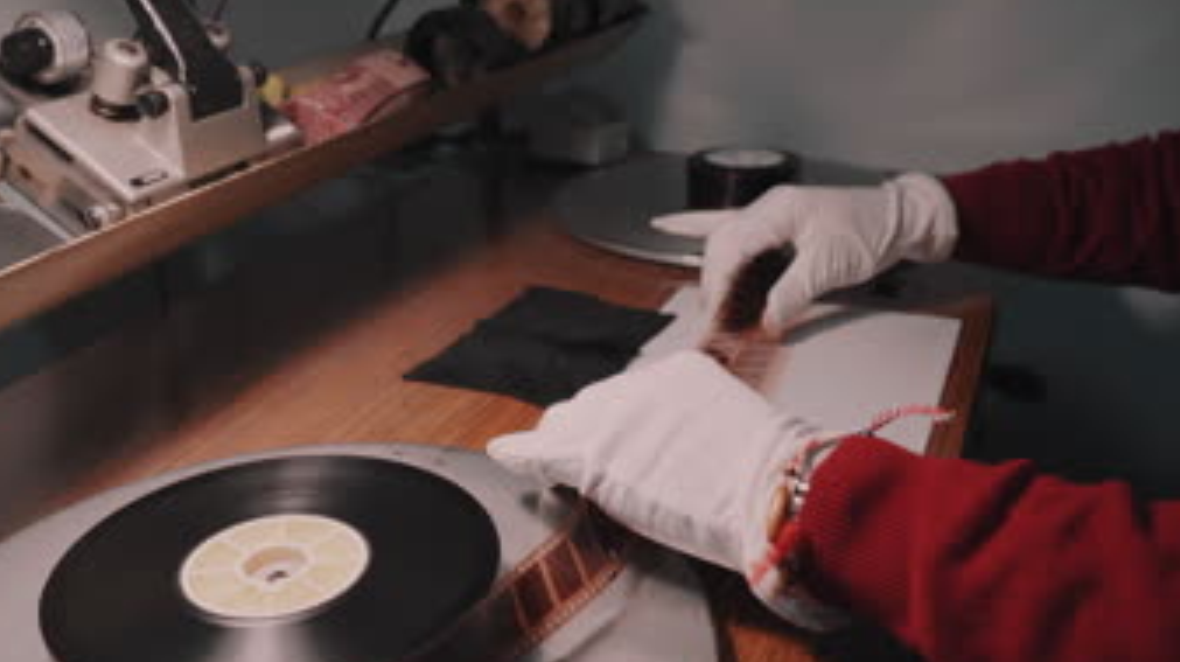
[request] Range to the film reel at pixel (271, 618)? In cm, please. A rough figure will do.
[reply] The camera is 54 centimeters from the film reel at pixel (271, 618).
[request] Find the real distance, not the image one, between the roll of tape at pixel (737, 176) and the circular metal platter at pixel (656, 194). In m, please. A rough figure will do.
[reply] Roughly 0.15 meters.
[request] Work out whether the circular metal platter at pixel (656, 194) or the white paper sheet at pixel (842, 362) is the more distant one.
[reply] I'd go with the circular metal platter.
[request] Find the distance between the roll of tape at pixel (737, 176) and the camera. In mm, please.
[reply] It's about 1092 millimeters away.
